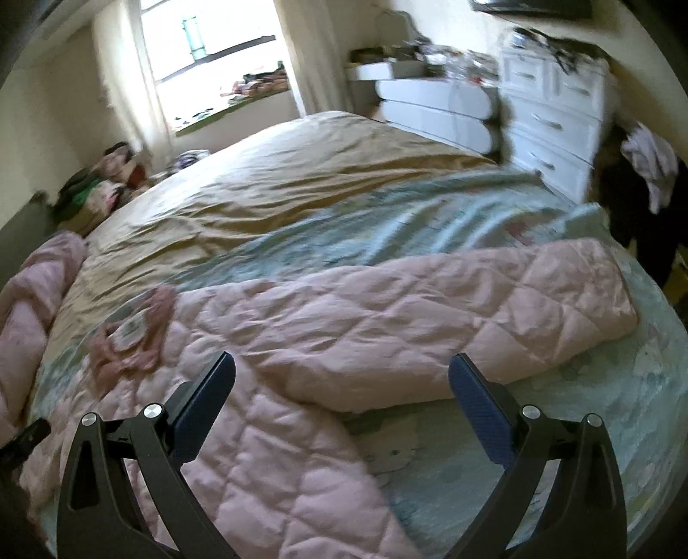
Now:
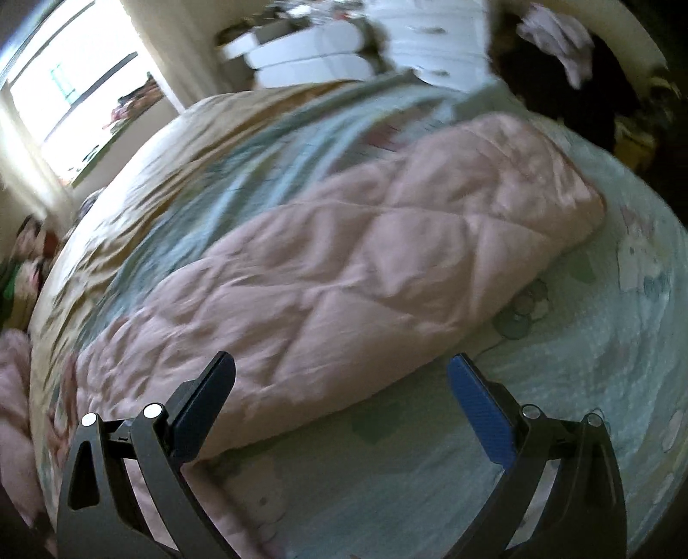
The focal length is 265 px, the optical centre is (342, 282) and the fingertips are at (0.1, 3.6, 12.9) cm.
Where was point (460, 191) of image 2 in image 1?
[562, 289]
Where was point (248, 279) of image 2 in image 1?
[435, 297]
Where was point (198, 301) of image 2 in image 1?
[392, 298]
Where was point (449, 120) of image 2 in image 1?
[561, 232]
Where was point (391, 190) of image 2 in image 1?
[524, 274]
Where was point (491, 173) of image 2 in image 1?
[580, 283]
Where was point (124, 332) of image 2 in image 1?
[282, 295]
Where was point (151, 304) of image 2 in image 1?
[324, 284]
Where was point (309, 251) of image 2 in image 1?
[475, 294]
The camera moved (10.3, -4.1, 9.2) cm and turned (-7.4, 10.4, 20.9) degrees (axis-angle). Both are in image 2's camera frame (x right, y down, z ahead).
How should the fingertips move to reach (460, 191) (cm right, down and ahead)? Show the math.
In image 1: (562, 289)
Lens distortion: too large to triangulate
Estimated depth ~ 15.7 cm
Right of the camera ~ 7.9 cm
Down from the camera ~ -6.1 cm
Offset = (right, down, depth) - fingertips = (7.9, -6.1, 15.7) - (0.1, 3.6, 12.9) = (7.8, -9.7, 2.8) cm
Between the fingers? no
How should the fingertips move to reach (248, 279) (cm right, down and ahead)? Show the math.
In image 1: (435, 297)
Lens distortion: too large to triangulate
Estimated depth ~ 16.9 cm
Right of the camera ~ -6.3 cm
Down from the camera ~ -0.2 cm
Offset = (right, down, depth) - fingertips = (-6.3, -0.2, 16.9) - (0.1, 3.6, 12.9) = (-6.4, -3.8, 4.0) cm
Between the fingers? no
